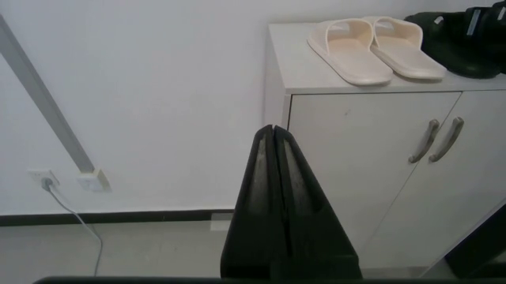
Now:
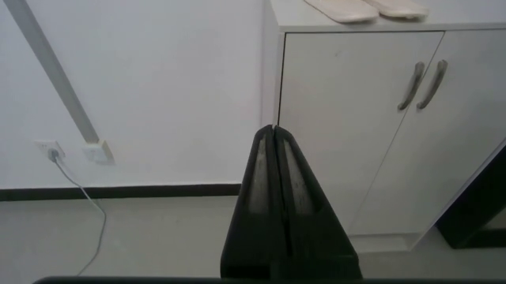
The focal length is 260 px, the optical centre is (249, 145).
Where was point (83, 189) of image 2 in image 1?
[77, 215]
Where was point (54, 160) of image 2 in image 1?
[48, 189]
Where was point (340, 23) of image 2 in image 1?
[352, 84]
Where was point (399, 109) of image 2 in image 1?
[410, 162]
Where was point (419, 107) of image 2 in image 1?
[431, 160]
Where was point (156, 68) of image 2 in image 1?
[154, 101]
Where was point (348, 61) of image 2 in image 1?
[358, 120]
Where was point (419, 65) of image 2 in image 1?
[433, 122]
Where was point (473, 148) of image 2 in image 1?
[484, 194]
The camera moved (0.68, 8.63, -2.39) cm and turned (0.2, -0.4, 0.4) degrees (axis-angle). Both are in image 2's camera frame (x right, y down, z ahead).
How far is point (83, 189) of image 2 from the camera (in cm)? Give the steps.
Same point in image 1: (77, 215)
Lens distortion: small
With the camera's turn undone = (77, 215) rotated by (-0.2, 0.4, -0.4) degrees = (80, 217)
Parallax in y = 217 - 189 = 28 px
Pixels from centre = 217 - 145 = 72 px
Depth = (focal length * move down - pixels from centre * move ahead) / parallax = (260 * 8.63 - 72 * (-2.39)) / 28 = (2243.8 - (-172.08)) / 28 = 2415.88 / 28 = 86.3 cm
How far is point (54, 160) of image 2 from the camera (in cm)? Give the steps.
Same point in image 1: (48, 189)
Lens distortion: small
With the camera's turn undone = (48, 189) rotated by (-0.2, 0.4, -0.4) degrees = (51, 191)
Parallax in y = 191 - 160 = 31 px
Pixels from centre = 191 - 145 = 46 px
Depth = (focal length * move down - pixels from centre * move ahead) / parallax = (260 * 8.63 - 46 * (-2.39)) / 31 = (2243.8 - (-109.94)) / 31 = 2353.74 / 31 = 75.9 cm
